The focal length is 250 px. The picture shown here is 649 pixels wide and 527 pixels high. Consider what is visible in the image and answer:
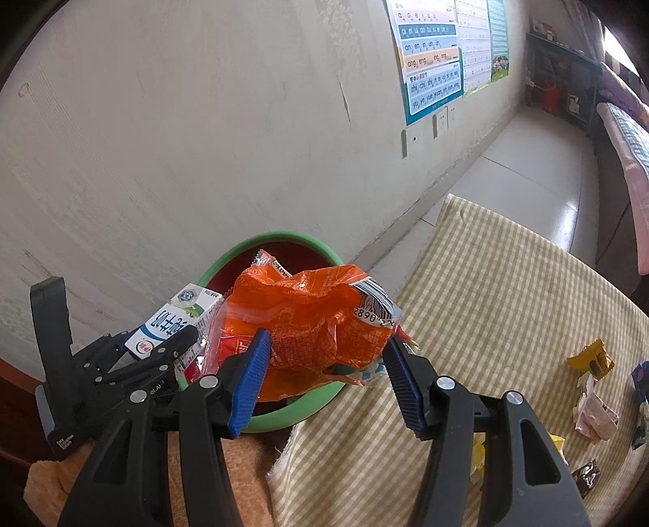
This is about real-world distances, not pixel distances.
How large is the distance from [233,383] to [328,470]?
188mm

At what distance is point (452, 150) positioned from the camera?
0.78 metres

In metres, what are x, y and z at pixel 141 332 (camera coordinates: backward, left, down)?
(-0.187, 0.176, 0.056)

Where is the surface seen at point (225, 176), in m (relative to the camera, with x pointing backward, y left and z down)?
(-0.351, 0.158, -0.153)

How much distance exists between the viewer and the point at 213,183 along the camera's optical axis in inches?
13.53

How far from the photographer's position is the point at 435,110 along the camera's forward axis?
58.5 centimetres

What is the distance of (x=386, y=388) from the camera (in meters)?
0.21

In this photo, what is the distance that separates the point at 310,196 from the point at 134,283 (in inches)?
14.85

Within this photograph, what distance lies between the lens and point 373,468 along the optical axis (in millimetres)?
176

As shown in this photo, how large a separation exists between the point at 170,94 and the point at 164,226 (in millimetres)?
202

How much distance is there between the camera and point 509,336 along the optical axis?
0.670ft

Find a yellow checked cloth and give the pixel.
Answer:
(507, 292)

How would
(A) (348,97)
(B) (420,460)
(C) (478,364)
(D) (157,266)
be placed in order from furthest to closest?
(A) (348,97)
(D) (157,266)
(C) (478,364)
(B) (420,460)

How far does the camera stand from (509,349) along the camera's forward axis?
0.20m

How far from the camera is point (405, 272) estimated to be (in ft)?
2.54

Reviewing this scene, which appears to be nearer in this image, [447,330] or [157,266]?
[447,330]

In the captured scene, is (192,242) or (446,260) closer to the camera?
(446,260)

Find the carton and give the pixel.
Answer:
(179, 320)

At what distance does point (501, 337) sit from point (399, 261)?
1.992 feet

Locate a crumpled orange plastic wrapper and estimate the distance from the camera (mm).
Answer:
[316, 320], 116 mm
